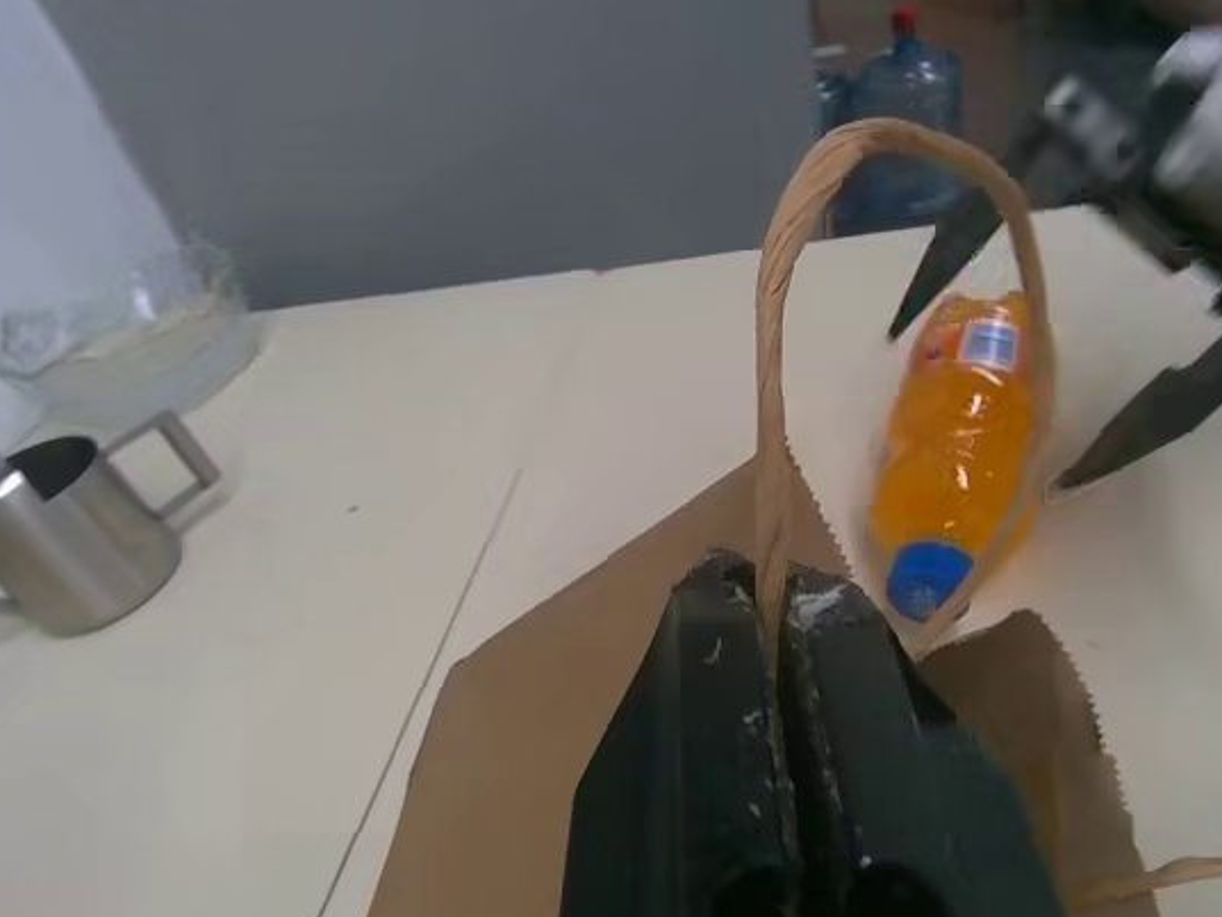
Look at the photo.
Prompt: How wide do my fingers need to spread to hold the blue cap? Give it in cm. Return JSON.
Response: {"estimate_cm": 2.7}

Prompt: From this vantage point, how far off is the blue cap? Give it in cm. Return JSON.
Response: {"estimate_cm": 30.4}

